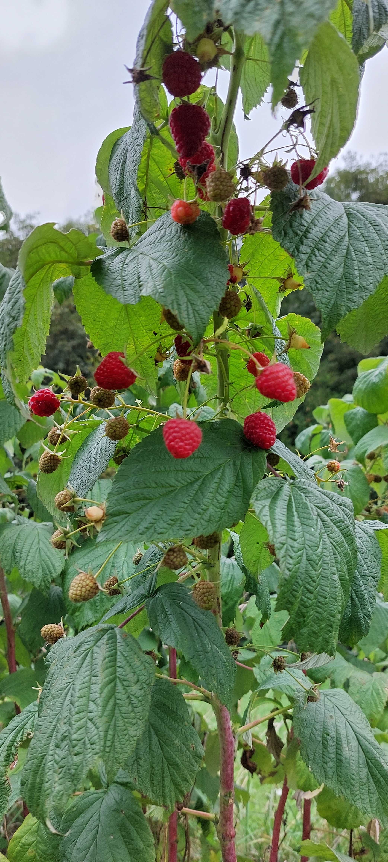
the dark red raspberry at pixel (188, 127) camera range ... 0.308 m
the green leaf at pixel (85, 715) depth (from camera) ... 0.313 m
which nearer pixel (324, 116) or pixel (239, 386) ... pixel (324, 116)
distance the dark red raspberry at pixel (188, 127) to the green leaf at pixel (85, 715) ... 0.276 m
pixel (324, 116) / pixel (176, 57) distance ... 0.071 m
pixel (176, 57) camera depth ... 0.296 m
